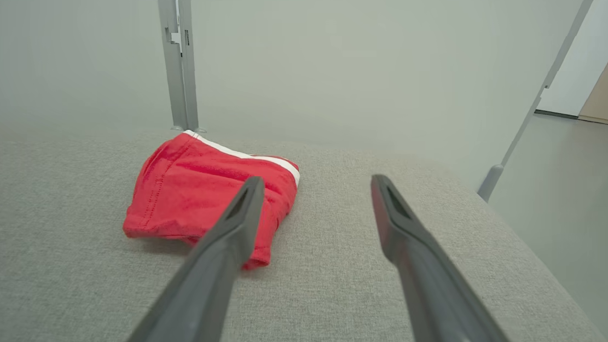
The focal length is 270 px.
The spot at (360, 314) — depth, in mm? Depth: 230 mm.
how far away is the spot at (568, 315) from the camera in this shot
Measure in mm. Its depth is about 263 mm.
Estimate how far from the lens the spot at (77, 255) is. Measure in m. Estimated at 0.234 m.
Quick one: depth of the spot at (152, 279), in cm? Roughly 22.7 cm.
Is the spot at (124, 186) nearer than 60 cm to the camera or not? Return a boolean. True
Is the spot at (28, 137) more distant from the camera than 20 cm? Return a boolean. True
